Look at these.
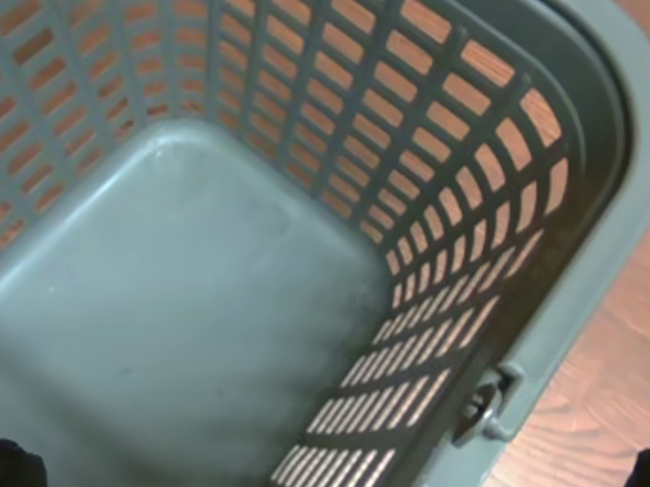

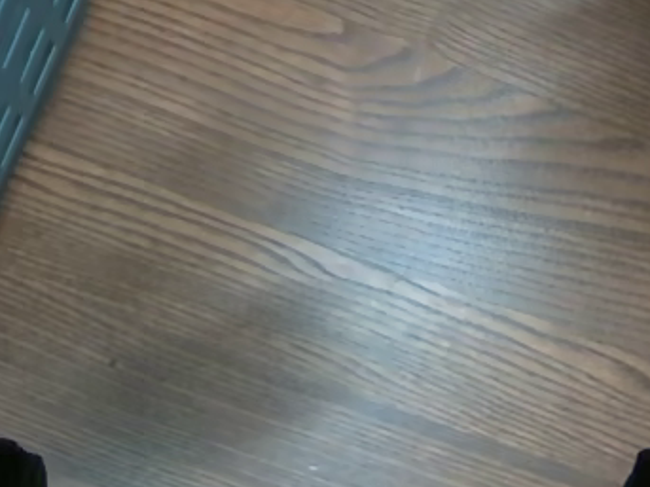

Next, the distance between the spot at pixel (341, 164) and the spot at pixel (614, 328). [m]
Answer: About 0.183 m
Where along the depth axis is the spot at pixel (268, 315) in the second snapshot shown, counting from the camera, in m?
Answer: About 0.335 m
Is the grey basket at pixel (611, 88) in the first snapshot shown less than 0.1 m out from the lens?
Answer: No
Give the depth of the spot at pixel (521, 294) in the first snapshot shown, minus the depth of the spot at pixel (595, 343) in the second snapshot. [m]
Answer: -0.145 m
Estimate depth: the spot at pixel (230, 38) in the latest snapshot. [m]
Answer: About 0.340 m
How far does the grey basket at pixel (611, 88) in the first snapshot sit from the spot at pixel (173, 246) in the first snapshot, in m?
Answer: About 0.321 m
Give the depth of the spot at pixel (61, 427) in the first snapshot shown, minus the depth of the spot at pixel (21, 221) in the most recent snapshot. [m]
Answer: 0.074 m
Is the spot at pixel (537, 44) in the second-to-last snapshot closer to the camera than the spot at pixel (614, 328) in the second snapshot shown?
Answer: Yes
